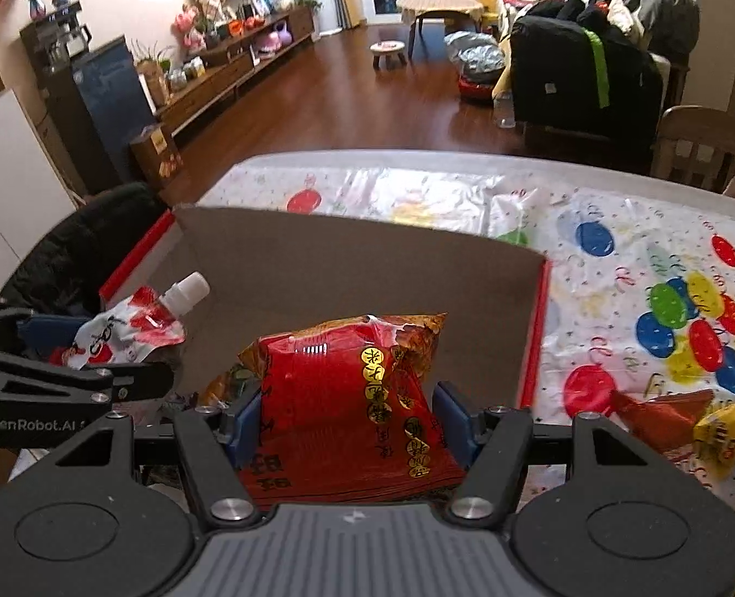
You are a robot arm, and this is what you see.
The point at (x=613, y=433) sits 75 mm from the camera.
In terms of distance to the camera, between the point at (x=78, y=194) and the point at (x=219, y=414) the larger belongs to the point at (x=78, y=194).
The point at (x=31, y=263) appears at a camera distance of 423 mm.
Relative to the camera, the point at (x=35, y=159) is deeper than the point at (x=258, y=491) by 1195 mm.
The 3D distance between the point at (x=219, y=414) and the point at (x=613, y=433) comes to 95 mm.
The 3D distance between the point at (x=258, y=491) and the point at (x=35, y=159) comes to 2008 mm.
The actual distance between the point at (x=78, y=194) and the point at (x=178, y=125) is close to 758 mm.
